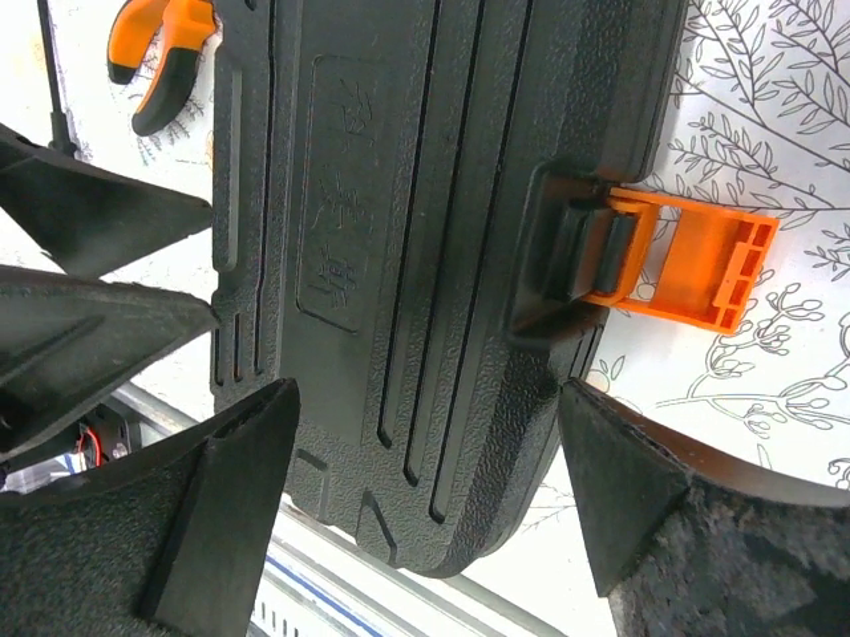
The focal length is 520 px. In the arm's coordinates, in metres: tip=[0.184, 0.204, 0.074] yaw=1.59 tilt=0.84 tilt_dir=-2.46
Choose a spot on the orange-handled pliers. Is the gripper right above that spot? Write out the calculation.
Orange-handled pliers: at (187, 20)
Going straight down, the gripper lands at: (427, 388)
Offset right in the image ≈ -0.177 m
Offset up in the image ≈ 0.138 m
Image right, in the arm's axes = (cos(yaw), sin(yaw)) = (cos(1.59), sin(1.59)) = (-0.019, 1.000)
Image up, in the arm's axes = (-sin(yaw), cos(yaw)) = (-1.000, -0.019)
Move = offset right · image right + offset up · image up = -0.177 · (-0.019, 1.000) + 0.138 · (-1.000, -0.019) = (-0.135, -0.180) m
Goal = tip + move = (0.184, 0.204) + (-0.135, -0.180) = (0.049, 0.024) m
Length of the move = √((-0.135)² + (-0.180)²) = 0.225 m
Lined up (within 0.02 m)? 0.225 ≥ 0.02, so no
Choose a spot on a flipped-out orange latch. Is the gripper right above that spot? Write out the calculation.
Flipped-out orange latch: at (719, 248)
Going straight down, the gripper lands at: (427, 388)
Offset right in the image ≈ 0.063 m
Offset up in the image ≈ 0.038 m
Image right, in the arm's axes = (cos(yaw), sin(yaw)) = (cos(1.59), sin(1.59)) = (-0.019, 1.000)
Image up, in the arm's axes = (-sin(yaw), cos(yaw)) = (-1.000, -0.019)
Move = offset right · image right + offset up · image up = 0.063 · (-0.019, 1.000) + 0.038 · (-1.000, -0.019) = (-0.039, 0.062) m
Goal = tip + move = (0.184, 0.204) + (-0.039, 0.062) = (0.145, 0.266) m
Length of the move = √((-0.039)² + 0.062²) = 0.073 m
Lined up (within 0.02 m)? 0.073 ≥ 0.02, so no
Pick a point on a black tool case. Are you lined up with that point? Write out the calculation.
Black tool case: at (393, 136)
Going straight down, the gripper lands at: (427, 388)
Offset right in the image ≈ -0.011 m
Offset up in the image ≈ 0.069 m
Image right, in the arm's axes = (cos(yaw), sin(yaw)) = (cos(1.59), sin(1.59)) = (-0.019, 1.000)
Image up, in the arm's axes = (-sin(yaw), cos(yaw)) = (-1.000, -0.019)
Move = offset right · image right + offset up · image up = -0.011 · (-0.019, 1.000) + 0.069 · (-1.000, -0.019) = (-0.069, -0.012) m
Goal = tip + move = (0.184, 0.204) + (-0.069, -0.012) = (0.115, 0.192) m
Length of the move = √((-0.069)² + (-0.012)²) = 0.070 m
Lined up (within 0.02 m)? 0.070 ≥ 0.02, so no
